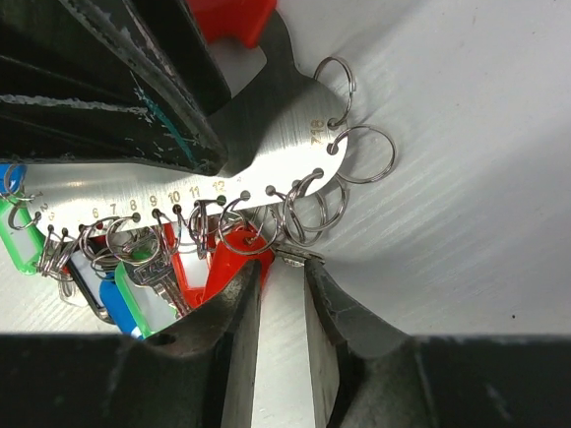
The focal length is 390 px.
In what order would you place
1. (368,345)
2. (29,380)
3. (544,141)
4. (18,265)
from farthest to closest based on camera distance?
(18,265)
(544,141)
(368,345)
(29,380)

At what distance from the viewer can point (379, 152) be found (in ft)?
0.443

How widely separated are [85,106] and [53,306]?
146mm

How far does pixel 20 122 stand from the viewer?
0.103 meters

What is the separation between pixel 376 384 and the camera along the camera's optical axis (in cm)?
4.7

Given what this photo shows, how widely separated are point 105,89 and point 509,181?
0.123m

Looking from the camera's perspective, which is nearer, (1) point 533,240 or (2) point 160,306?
(1) point 533,240

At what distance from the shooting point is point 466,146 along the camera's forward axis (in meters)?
0.126

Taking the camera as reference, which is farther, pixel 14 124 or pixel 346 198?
pixel 346 198

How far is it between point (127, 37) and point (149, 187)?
0.083 m

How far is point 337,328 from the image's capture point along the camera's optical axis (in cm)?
8.2

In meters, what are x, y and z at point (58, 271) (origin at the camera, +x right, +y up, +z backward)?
(-0.111, -0.028, -0.187)

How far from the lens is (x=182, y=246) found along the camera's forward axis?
0.160m

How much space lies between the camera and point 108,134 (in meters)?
0.111

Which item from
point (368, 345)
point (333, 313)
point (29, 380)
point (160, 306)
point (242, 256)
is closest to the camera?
point (29, 380)

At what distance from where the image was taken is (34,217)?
179 millimetres

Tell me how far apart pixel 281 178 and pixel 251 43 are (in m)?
0.050

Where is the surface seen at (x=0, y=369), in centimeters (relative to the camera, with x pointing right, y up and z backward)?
(-2.4, -1.3, -3.2)

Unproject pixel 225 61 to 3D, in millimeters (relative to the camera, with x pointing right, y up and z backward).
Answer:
(-22, 57, -146)

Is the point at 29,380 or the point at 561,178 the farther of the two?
the point at 561,178

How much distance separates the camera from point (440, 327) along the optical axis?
5.49 inches

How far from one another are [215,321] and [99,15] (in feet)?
0.216

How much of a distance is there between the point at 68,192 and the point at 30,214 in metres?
0.028
